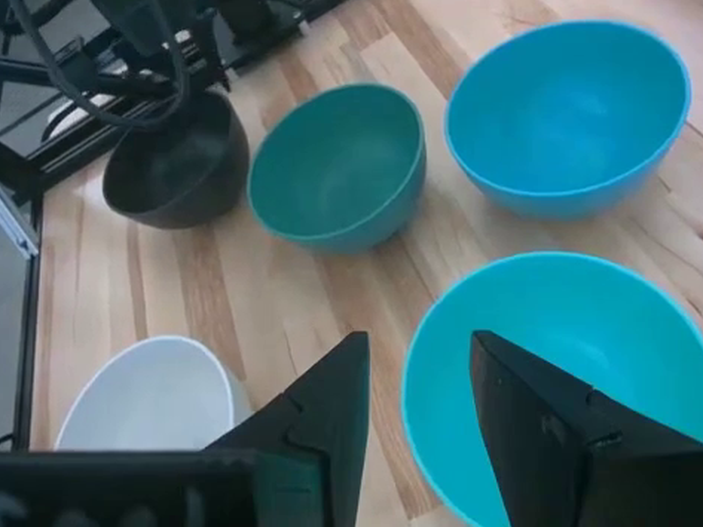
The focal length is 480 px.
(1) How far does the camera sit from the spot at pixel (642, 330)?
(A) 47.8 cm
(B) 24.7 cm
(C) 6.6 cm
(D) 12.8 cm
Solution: (B)
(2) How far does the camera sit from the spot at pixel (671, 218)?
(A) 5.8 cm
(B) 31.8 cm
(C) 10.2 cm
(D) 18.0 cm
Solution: (B)
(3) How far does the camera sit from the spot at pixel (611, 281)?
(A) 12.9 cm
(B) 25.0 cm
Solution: (B)
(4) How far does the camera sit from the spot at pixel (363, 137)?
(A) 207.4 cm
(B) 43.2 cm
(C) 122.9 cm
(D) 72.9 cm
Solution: (B)
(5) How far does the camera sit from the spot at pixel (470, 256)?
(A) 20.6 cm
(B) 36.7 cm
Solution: (B)
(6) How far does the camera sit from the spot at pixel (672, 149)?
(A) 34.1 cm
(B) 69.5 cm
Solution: (A)
